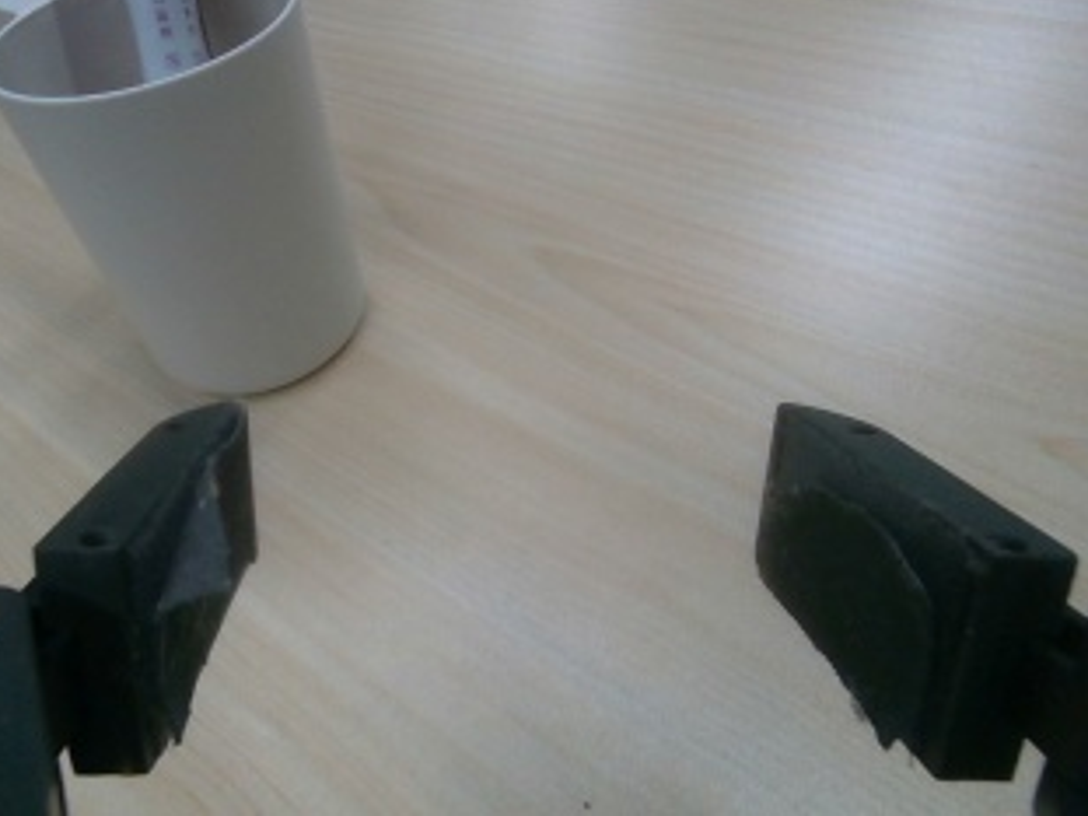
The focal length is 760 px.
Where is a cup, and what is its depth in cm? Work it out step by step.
Pixel: (183, 159)
Opposite edges: (57, 199), (327, 140)
Size in pixels = sqrt((327 - 57)^2 + (199 - 140)^2) = 276 px
True size ≈ 6.7 cm
Distance from the camera = focal length * true size / size in pixels = 760 * 6.7 / 276 = 18.4 cm
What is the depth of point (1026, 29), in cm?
30.9
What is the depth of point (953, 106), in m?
0.280
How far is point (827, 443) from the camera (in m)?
0.085
